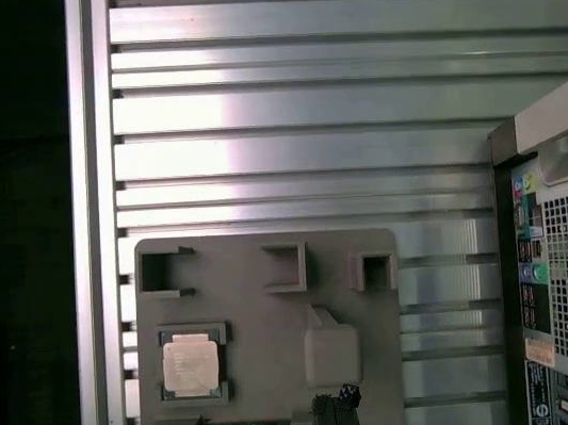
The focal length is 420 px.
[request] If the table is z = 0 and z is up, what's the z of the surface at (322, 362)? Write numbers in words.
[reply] one hundred forty-seven millimetres
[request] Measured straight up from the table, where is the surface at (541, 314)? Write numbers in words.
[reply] forty-four millimetres
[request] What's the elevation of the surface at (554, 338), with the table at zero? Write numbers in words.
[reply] sixty millimetres
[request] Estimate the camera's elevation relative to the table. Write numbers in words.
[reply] three hundred sixty-one millimetres
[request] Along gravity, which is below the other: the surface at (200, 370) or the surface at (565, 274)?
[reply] the surface at (200, 370)
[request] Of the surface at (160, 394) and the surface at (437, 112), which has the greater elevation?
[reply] the surface at (160, 394)
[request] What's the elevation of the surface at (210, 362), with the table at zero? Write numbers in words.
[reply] twenty-three millimetres
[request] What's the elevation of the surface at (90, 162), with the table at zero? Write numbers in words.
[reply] zero millimetres
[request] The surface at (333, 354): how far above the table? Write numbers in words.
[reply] one hundred forty-seven millimetres
